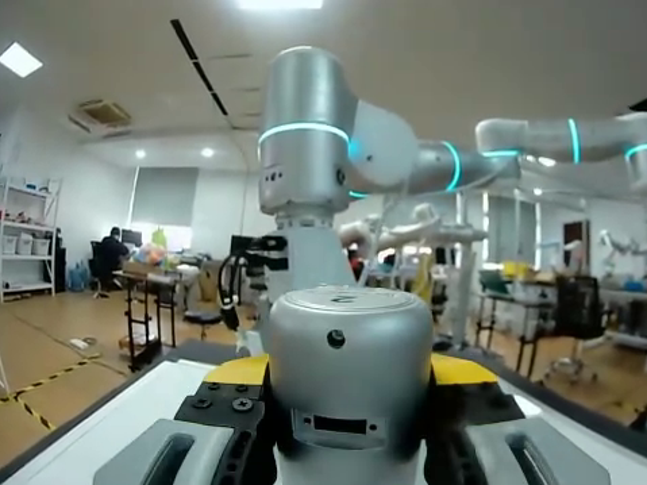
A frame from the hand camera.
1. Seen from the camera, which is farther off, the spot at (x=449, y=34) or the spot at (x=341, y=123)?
The spot at (x=449, y=34)
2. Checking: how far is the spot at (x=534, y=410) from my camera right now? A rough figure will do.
0.3 m
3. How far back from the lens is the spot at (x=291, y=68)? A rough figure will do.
0.3 m
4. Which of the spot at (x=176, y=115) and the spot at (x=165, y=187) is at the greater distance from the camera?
The spot at (x=165, y=187)
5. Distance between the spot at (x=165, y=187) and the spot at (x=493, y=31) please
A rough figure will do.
5.1 m
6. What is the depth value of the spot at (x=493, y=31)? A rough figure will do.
1.4 m
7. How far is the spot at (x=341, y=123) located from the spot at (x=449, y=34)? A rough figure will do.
2.1 m
